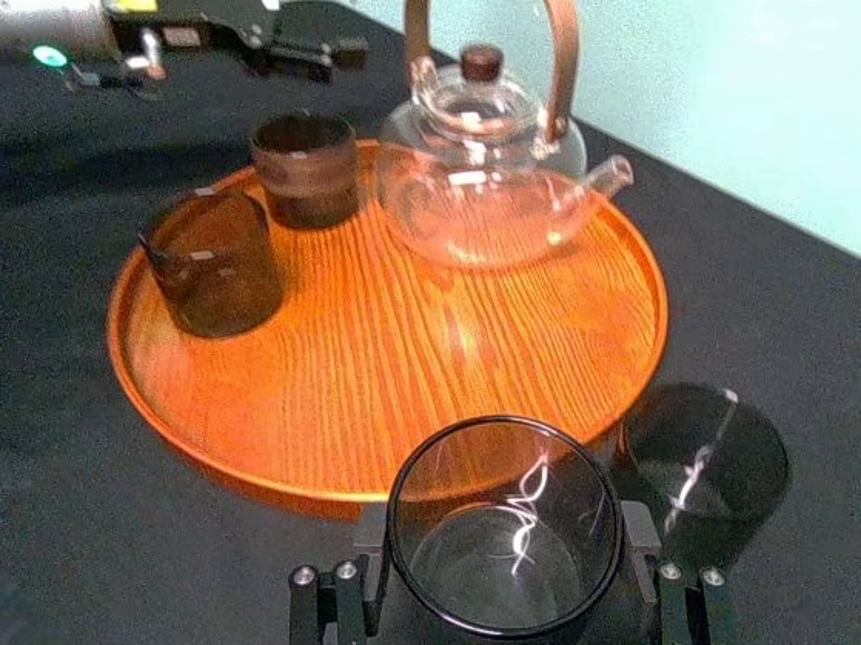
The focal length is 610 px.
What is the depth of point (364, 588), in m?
0.15
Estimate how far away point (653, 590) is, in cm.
15.4
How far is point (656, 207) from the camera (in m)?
0.47
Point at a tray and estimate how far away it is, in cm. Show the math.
Position in the image: (388, 380)
Edge pixels: (124, 391), (646, 241)
Apparent span = sqrt((646 - 124)**2 + (391 - 241)**2) = 543 px
Real span ~ 31.9 cm
Distance = focal length * real span / apparent span = 610 * 31.9 / 543 = 35.8 cm
